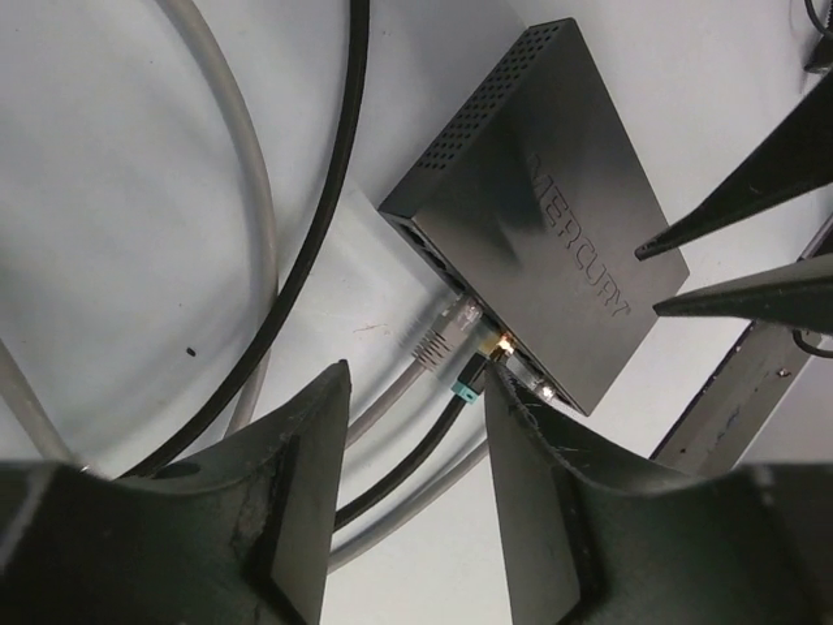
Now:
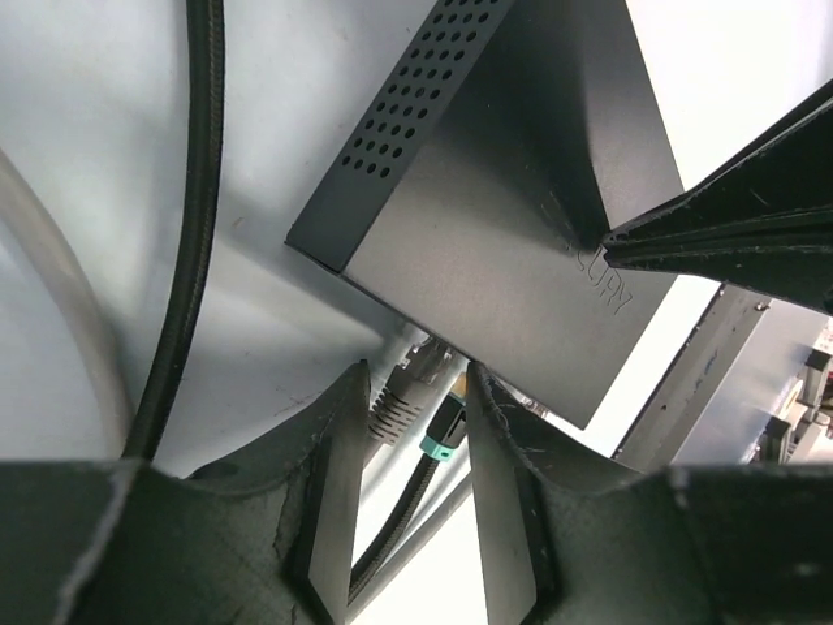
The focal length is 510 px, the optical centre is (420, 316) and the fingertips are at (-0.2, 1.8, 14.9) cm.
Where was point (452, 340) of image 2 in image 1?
[480, 296]
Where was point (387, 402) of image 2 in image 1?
[430, 337]
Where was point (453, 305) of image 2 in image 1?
[481, 267]
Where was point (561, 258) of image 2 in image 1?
[564, 254]
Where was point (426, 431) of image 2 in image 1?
[457, 377]
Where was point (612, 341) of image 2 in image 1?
[611, 339]
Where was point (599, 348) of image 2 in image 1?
[600, 342]
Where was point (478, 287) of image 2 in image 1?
[499, 259]
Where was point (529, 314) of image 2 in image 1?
[538, 294]
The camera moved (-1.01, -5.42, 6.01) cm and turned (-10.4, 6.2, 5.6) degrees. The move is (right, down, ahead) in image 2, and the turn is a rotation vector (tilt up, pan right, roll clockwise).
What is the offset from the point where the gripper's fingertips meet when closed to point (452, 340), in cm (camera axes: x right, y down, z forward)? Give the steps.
In image 1: (480, 296)
Lens distortion: small
With the camera's turn undone = (480, 296) rotated by (10.4, -6.2, -5.6) degrees = (418, 199)
Disparity in y = 199 - 340 = -141 px
Pixels from centre = 199 - 316 = -117 px
Depth = (focal length × move down - pixels from centre × move ahead) / disparity = (510 × (-5.42) - (-117) × 6.01) / (-141) = (-2764.2 - (-703.17)) / (-141) = -2061.03 / (-141) = 14.6 cm
Right of the camera = (x - centre x) × depth / focal length = (452 - 420) × 14.6 / 510 = 0.9 cm
Down from the camera = (y - centre y) × depth / focal length = (340 - 316) × 14.6 / 510 = 0.7 cm
Offset = (right, down, depth) - fingertips = (0.9, 0.7, 14.6) - (-0.2, 1.8, 14.9) = (1.1, -1.1, -0.3) cm
Would closing now pinch that exact spot? maybe
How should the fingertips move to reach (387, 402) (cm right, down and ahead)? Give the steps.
In image 1: (430, 337)
Lens distortion: small
With the camera's turn undone = (430, 337) rotated by (10.4, -6.2, -5.6) degrees = (372, 246)
Disparity in y = 246 - 402 = -156 px
Pixels from centre = 246 - 316 = -70 px
Depth = (focal length × move down - pixels from centre × move ahead) / disparity = (510 × (-5.42) - (-70) × 6.01) / (-156) = (-2764.2 - (-420.7)) / (-156) = -2343.5 / (-156) = 15.0 cm
Right of the camera = (x - centre x) × depth / focal length = (387 - 420) × 15.0 / 510 = -1.0 cm
Down from the camera = (y - centre y) × depth / focal length = (402 - 316) × 15.0 / 510 = 2.5 cm
Offset = (right, down, depth) - fingertips = (-1.0, 2.5, 15.0) - (-0.2, 1.8, 14.9) = (-0.8, 0.7, 0.1) cm
Would closing now pinch that exact spot? yes
